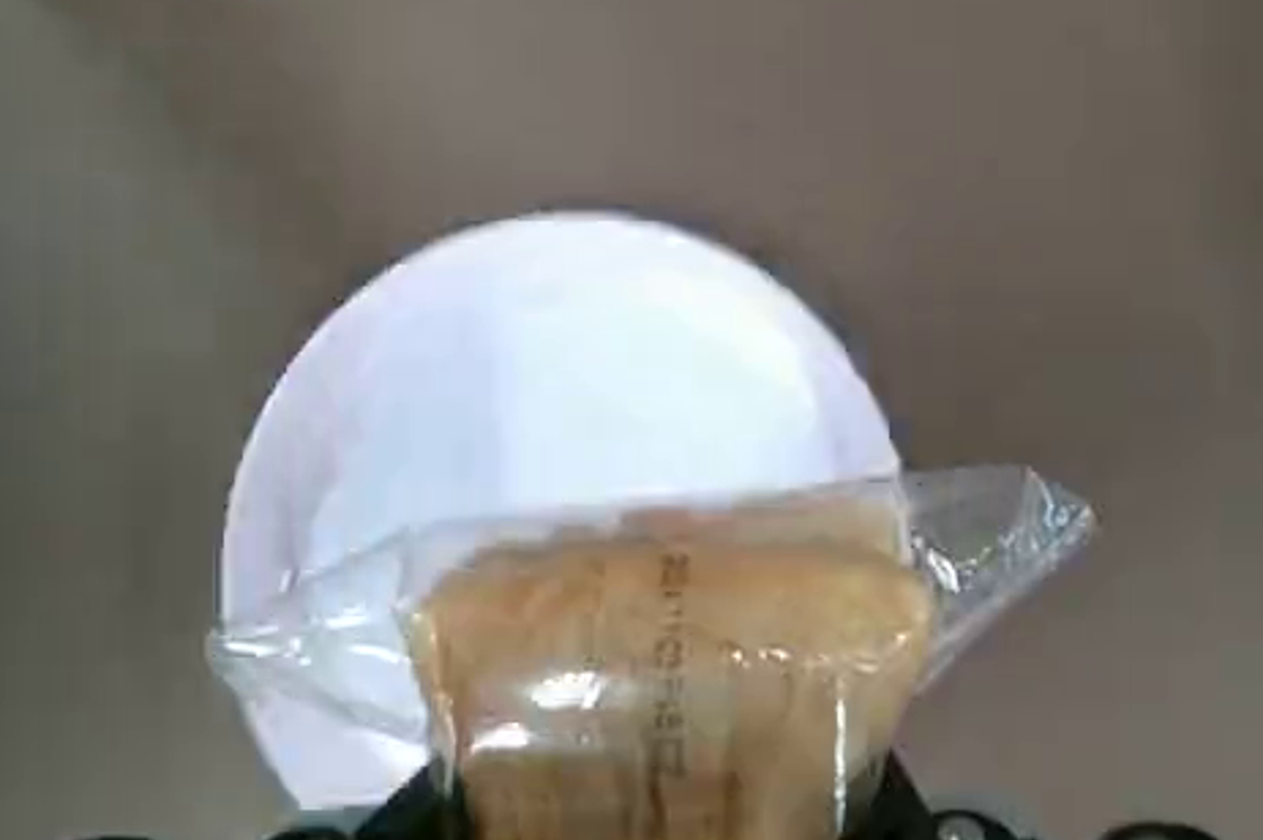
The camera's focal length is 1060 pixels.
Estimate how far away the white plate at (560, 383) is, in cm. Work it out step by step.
True span ~ 15.7 cm
Edge pixels: (246, 446), (817, 321)
Apparent span = sqrt((817 - 246)**2 + (446 - 321)**2) = 585 px
Depth = focal length * true span / apparent span = 1060 * 15.7 / 585 = 28.4 cm
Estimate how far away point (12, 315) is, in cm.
31.3
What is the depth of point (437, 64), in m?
0.319
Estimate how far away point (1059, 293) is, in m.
0.298
